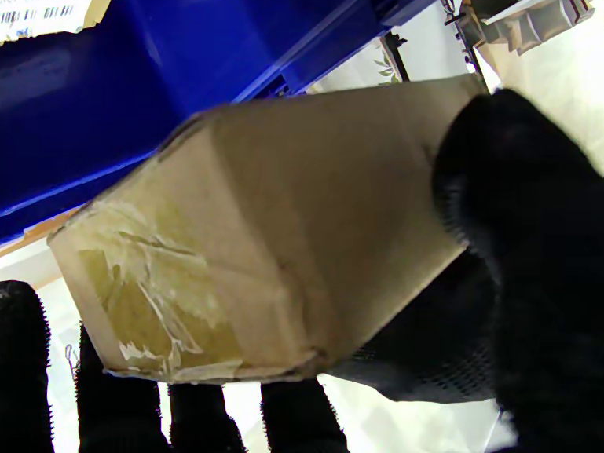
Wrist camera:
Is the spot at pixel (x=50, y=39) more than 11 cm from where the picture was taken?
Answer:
Yep
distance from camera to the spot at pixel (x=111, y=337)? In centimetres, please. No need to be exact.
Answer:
9 cm
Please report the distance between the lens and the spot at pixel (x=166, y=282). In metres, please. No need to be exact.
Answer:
0.07 m
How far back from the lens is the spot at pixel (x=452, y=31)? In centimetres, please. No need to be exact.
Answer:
226 cm
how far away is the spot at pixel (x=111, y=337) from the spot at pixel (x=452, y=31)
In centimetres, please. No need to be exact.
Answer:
248 cm
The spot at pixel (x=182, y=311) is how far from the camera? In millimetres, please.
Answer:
73 mm
